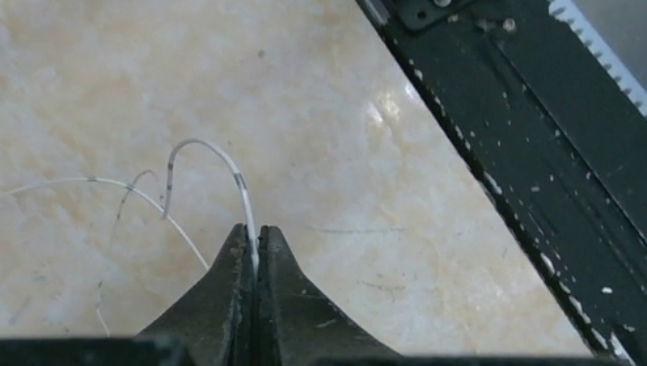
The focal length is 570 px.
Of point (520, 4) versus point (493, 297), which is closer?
point (493, 297)

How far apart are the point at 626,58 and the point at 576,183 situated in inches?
4.01

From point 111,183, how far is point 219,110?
0.321 feet

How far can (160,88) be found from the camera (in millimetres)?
431

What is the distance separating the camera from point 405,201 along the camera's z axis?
0.411 metres

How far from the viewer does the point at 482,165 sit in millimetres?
415

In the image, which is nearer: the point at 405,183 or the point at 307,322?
the point at 307,322

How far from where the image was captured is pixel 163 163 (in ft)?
1.365

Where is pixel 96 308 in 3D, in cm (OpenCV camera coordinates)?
(-16.3, 9.0, 39.0)

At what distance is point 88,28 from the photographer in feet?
1.456

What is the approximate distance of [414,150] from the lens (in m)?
0.420

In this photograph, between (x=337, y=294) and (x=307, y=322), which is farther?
(x=337, y=294)

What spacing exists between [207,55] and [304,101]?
0.086 metres

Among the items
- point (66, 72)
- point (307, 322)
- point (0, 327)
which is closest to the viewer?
point (307, 322)

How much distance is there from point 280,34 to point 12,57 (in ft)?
0.732

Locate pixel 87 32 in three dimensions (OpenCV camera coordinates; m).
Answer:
(-0.194, -0.124, 0.443)

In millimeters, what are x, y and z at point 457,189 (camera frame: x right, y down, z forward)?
(93, 4, 413)

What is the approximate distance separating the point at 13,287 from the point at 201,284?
0.359 metres

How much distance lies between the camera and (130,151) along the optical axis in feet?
1.372

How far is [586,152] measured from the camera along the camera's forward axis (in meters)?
0.413

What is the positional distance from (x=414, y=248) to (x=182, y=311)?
32.4 cm

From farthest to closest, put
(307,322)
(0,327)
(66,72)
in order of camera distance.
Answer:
(66,72)
(0,327)
(307,322)

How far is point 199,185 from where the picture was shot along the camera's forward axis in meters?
0.413
